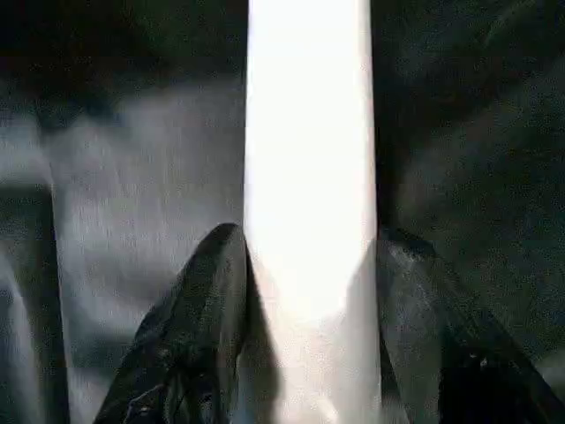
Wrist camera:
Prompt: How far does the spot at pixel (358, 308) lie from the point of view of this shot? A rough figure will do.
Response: 9 cm

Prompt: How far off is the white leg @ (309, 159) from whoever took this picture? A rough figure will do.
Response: 10 cm

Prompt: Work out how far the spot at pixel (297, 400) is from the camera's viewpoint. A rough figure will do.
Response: 9 cm

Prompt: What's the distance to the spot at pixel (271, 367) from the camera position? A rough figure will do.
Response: 9 cm

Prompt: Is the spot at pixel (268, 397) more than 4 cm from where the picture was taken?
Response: yes

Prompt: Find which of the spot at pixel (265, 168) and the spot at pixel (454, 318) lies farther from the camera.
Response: the spot at pixel (265, 168)

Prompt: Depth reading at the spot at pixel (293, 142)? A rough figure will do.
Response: 10 cm

